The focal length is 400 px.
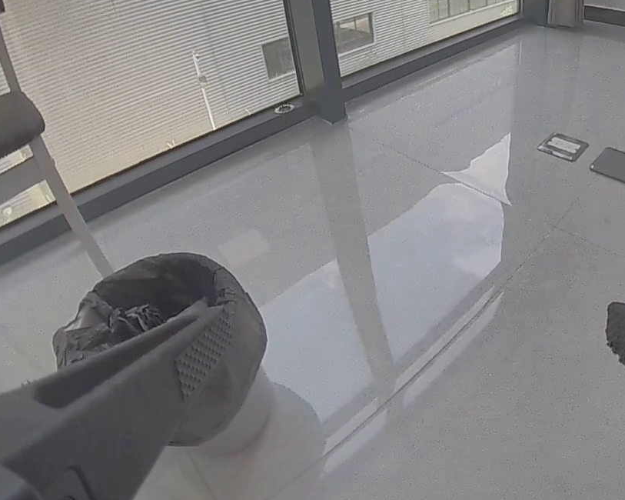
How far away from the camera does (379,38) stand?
138.8 cm

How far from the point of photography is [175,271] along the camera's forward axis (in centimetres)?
60.4

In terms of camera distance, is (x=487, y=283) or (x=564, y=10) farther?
(x=564, y=10)

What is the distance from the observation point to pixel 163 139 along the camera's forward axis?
3.942 ft

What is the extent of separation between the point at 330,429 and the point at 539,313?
1.297 ft

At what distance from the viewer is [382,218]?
36.20 inches

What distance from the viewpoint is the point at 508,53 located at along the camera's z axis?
147.9 cm

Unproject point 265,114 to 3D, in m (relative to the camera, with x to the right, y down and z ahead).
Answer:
(-0.168, -0.440, 1.295)

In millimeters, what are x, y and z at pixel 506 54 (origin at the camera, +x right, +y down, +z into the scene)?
(864, -850, 1483)

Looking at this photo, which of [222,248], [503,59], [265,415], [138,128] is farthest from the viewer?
[503,59]

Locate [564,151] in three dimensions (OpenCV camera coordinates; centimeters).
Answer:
(68.8, -23.8, 92.6)

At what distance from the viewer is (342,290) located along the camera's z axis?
2.627 feet

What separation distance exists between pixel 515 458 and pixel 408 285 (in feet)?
1.19

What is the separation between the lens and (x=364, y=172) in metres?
1.06

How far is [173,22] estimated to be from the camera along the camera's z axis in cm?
101.8

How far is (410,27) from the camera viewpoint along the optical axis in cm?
143.5

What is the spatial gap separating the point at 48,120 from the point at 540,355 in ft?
4.15

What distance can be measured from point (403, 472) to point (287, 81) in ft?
3.90

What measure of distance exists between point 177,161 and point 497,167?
913 millimetres

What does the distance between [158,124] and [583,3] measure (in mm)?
2129

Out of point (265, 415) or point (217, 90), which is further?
point (217, 90)

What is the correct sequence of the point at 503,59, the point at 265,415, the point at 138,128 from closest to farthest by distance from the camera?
the point at 265,415 < the point at 138,128 < the point at 503,59

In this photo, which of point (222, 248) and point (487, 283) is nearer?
point (487, 283)
